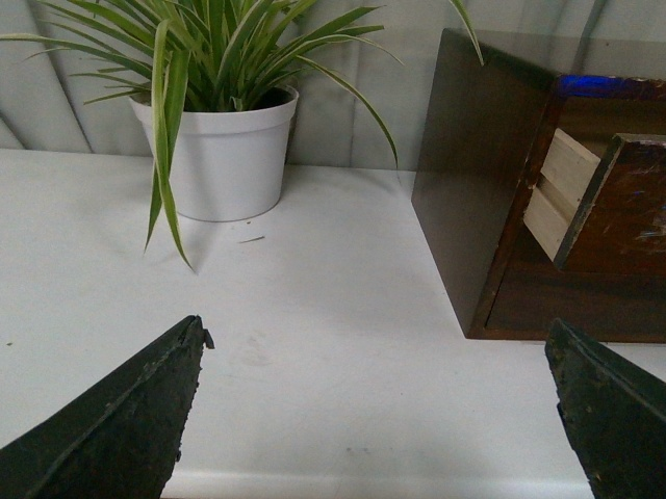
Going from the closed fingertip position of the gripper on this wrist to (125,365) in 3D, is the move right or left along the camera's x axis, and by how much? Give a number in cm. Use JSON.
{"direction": "left", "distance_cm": 5.0}

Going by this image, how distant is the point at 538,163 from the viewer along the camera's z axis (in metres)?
0.26

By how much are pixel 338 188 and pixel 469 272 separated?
0.28 meters

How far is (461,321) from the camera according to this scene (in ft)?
1.16

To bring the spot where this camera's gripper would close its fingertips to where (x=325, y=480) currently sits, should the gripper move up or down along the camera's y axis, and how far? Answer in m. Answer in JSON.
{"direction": "down", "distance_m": 0.113}

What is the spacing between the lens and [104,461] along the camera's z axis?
0.06 metres

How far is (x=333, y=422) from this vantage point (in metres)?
0.27

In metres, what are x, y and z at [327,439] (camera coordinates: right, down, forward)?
(-0.004, 0.117, 0.262)

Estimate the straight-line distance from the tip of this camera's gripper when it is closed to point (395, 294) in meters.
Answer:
0.29

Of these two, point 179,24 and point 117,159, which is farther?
point 117,159

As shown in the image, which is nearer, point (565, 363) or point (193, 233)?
point (565, 363)

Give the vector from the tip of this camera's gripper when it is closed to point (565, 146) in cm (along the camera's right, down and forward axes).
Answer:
(12.3, -8.1, 13.4)

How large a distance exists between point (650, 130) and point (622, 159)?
0.266 ft

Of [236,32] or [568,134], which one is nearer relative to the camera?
[568,134]

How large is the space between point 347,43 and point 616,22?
0.32m

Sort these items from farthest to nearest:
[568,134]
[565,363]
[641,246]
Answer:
[568,134], [641,246], [565,363]

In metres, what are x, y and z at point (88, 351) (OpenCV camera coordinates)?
(-0.183, 0.073, 0.309)

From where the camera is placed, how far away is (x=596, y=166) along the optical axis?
0.21m

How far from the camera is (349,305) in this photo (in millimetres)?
373

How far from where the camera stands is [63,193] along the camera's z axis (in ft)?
1.68

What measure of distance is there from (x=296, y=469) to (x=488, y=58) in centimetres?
32.1

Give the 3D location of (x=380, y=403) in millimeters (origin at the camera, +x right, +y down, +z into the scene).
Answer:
(33, 103, 286)

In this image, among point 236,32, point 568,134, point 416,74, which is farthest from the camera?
point 416,74

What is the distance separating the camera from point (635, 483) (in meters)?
0.07

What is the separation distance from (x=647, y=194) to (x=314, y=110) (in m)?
0.44

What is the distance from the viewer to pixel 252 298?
0.37 metres
